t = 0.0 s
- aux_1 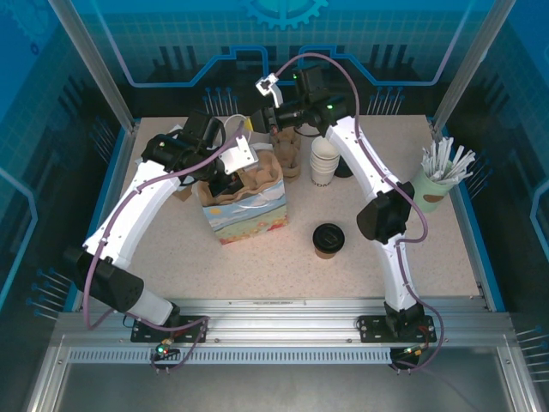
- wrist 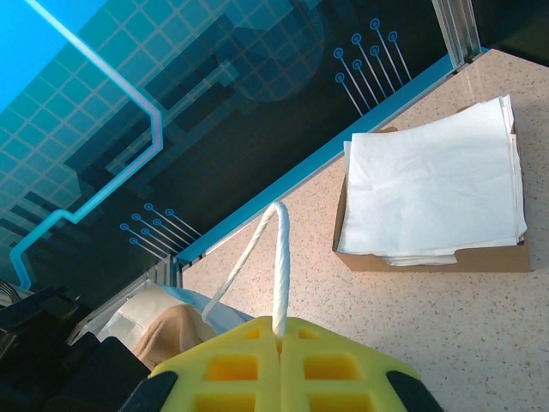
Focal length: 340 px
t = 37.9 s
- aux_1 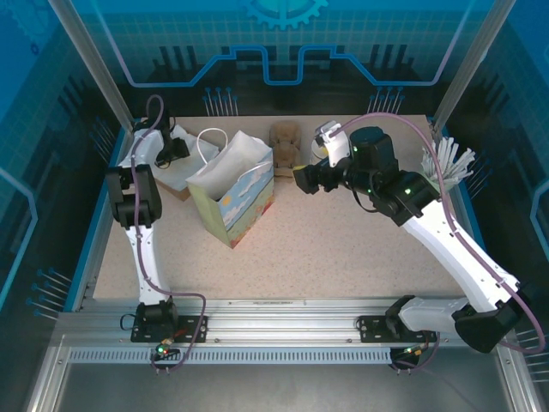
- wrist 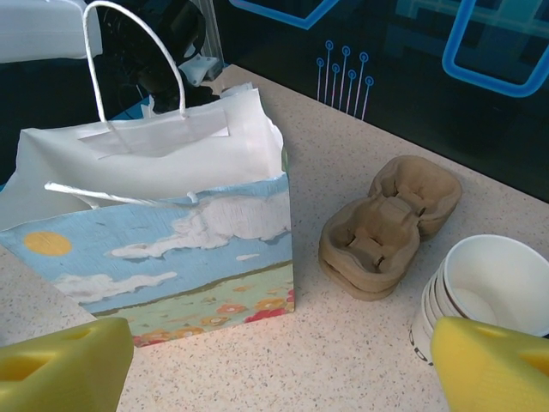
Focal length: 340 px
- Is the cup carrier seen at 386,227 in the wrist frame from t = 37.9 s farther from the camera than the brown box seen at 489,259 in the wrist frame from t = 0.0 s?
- Yep.
